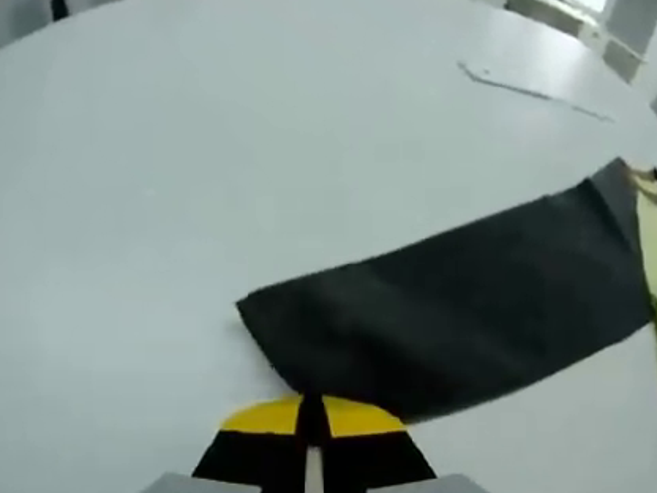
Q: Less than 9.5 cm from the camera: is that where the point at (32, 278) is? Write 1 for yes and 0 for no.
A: 0
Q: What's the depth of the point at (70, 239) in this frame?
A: The point at (70, 239) appears at a camera distance of 18.0 cm.
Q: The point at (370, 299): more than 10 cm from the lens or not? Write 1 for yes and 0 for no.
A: 1
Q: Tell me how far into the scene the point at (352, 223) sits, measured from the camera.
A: The camera is separated from the point at (352, 223) by 20.2 cm.
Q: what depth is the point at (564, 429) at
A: The camera's distance to the point at (564, 429) comes out to 13.5 cm.
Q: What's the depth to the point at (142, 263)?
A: Seen from the camera, the point at (142, 263) lies at a depth of 17.5 cm.
